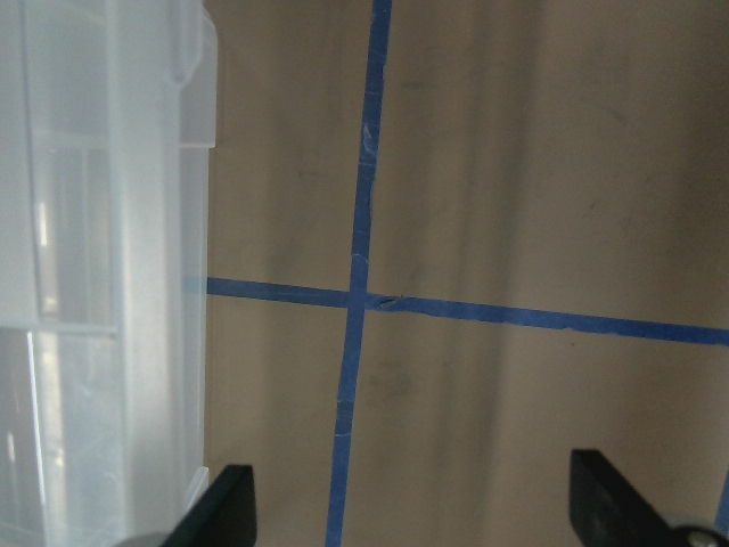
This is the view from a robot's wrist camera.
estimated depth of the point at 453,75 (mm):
276
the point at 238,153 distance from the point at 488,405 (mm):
201
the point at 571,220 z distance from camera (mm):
288
